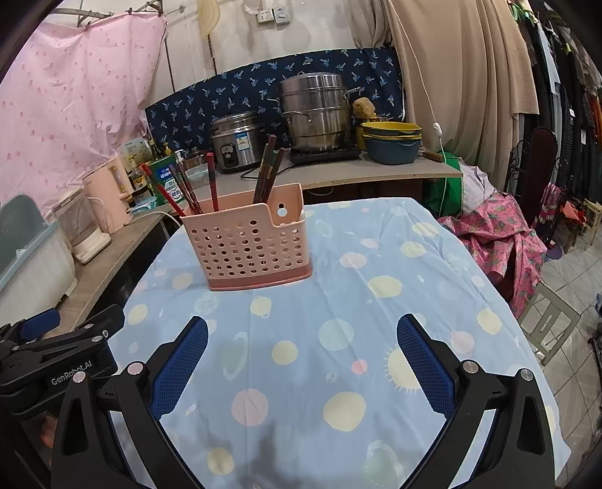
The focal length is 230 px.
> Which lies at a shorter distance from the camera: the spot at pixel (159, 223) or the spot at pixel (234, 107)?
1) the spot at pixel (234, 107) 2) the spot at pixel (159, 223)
2
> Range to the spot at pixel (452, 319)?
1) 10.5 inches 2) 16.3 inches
1
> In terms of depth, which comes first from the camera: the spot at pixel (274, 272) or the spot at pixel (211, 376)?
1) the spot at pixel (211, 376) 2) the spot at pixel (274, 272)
1
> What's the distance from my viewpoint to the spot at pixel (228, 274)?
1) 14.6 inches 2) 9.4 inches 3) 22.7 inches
1
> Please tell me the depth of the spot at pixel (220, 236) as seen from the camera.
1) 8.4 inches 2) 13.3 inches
2
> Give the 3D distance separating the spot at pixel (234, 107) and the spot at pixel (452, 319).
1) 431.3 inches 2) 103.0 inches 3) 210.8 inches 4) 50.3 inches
4
